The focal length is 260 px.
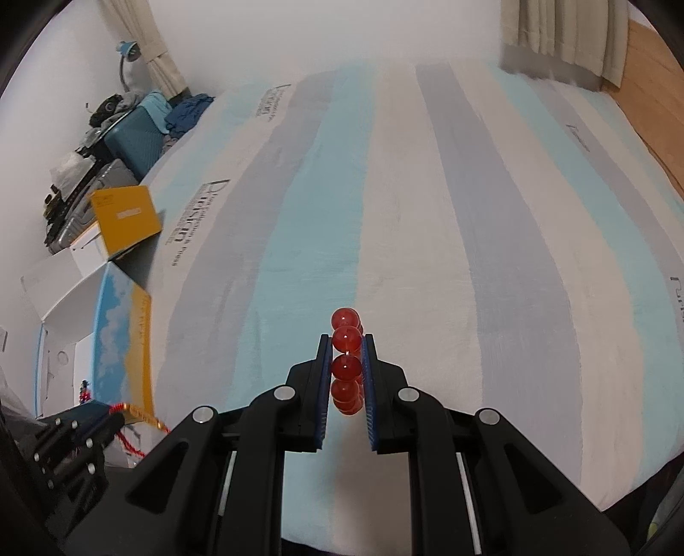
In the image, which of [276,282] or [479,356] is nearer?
[479,356]

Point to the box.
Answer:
[124, 334]

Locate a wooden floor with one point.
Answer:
[650,86]

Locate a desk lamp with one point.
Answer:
(128, 51)

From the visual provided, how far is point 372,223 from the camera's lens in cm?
39.2

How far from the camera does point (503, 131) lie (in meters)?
0.499

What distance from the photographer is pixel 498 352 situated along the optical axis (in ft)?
0.846

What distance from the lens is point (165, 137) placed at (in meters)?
0.849

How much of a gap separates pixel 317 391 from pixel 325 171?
0.486 m

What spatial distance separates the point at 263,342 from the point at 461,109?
0.741 m

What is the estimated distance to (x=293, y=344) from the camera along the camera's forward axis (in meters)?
0.307

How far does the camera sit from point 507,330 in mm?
269

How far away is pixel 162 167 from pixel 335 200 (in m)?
0.771

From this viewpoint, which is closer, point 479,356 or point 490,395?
point 490,395

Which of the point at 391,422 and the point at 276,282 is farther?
the point at 276,282

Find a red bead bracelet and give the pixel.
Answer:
(346, 337)

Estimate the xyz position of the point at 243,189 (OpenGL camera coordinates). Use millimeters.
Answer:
(-228, 192, -513)

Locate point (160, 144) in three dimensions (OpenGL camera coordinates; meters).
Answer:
(-0.844, 0.601, -0.840)

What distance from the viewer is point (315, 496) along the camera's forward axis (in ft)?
0.684

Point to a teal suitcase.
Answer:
[132, 137]

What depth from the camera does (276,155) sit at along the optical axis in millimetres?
570

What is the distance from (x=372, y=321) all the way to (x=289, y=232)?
0.671 feet
